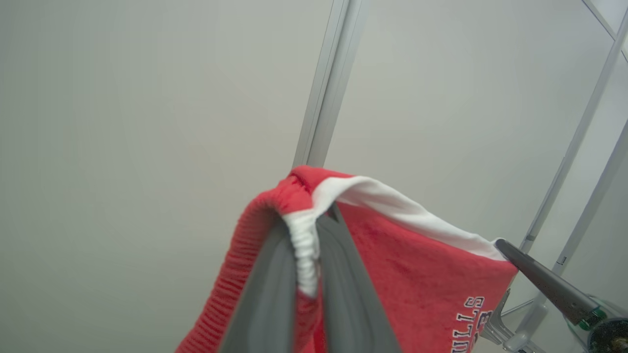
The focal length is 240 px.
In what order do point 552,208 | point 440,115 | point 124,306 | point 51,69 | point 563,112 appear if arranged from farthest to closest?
point 552,208 → point 563,112 → point 440,115 → point 124,306 → point 51,69

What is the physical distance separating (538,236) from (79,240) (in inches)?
57.90

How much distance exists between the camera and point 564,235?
3.081 feet

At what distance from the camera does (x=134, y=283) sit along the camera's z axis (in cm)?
39.7

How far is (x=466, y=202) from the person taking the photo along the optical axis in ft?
2.30

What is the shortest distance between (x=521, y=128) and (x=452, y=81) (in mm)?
359

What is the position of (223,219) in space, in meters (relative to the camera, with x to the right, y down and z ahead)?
(-0.161, 0.089, 0.424)

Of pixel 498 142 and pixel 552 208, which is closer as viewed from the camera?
pixel 498 142

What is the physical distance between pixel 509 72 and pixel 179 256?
85.3cm

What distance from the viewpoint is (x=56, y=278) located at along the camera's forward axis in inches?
13.68

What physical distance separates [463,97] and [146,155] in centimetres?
64.8

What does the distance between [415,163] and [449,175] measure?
0.14 m

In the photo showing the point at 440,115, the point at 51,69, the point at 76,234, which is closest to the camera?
the point at 51,69

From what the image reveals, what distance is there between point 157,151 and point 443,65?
0.56 meters

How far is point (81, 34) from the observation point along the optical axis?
27.7 centimetres

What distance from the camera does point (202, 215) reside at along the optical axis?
16.05 inches

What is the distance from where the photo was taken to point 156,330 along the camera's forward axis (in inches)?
17.34

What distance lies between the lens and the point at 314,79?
1.354 feet

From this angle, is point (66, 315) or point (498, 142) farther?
point (498, 142)

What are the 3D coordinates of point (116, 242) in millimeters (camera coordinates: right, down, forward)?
(-312, 115, 367)

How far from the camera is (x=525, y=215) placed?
89.0 centimetres

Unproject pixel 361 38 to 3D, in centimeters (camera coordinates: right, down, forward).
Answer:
(8.3, -23.3, 42.3)

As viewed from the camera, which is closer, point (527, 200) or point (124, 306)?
point (124, 306)
